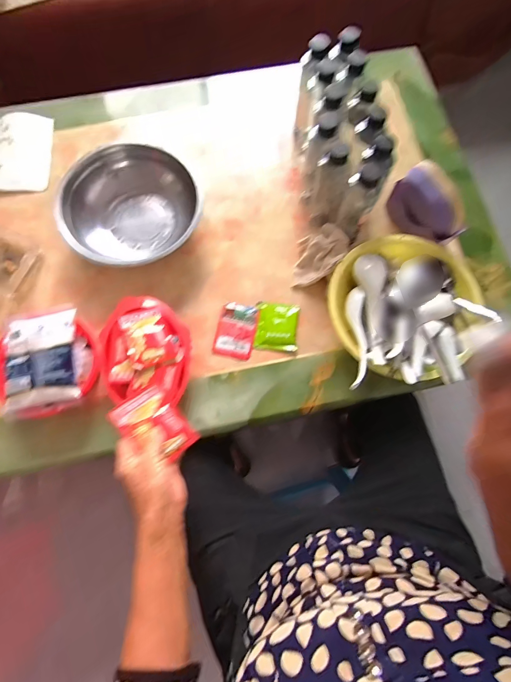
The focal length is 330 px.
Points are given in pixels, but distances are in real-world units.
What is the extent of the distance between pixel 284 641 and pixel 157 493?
0.570 ft

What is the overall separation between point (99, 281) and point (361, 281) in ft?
1.596

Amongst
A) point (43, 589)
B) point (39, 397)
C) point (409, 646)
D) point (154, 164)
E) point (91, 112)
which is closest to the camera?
point (409, 646)

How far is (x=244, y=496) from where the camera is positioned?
0.518 meters

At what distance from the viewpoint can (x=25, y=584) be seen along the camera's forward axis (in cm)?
117.6

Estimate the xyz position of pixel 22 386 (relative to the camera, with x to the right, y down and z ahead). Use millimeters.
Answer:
(-355, 70, 502)

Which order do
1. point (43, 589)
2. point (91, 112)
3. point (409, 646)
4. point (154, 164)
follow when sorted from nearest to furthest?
point (409, 646), point (154, 164), point (91, 112), point (43, 589)

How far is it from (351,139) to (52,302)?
0.611m

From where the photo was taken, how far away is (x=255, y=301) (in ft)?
2.069

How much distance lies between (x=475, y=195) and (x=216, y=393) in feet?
2.070

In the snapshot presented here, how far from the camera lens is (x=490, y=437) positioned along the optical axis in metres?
0.199

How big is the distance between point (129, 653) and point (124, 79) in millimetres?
1539

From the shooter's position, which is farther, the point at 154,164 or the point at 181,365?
the point at 154,164

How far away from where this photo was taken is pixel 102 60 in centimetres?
112.7

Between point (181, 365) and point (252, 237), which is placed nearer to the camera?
point (181, 365)

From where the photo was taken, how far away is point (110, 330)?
55.2 centimetres

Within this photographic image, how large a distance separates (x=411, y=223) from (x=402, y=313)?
0.208m

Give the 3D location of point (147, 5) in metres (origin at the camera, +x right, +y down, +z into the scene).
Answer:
(-0.336, -1.040, 1.020)

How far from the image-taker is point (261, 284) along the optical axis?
0.634 meters

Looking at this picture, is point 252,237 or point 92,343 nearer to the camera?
point 92,343

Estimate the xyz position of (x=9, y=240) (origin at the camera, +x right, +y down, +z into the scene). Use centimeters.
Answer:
(-47.6, -19.4, 63.6)

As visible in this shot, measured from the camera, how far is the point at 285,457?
3.328 ft

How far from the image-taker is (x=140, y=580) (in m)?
0.320
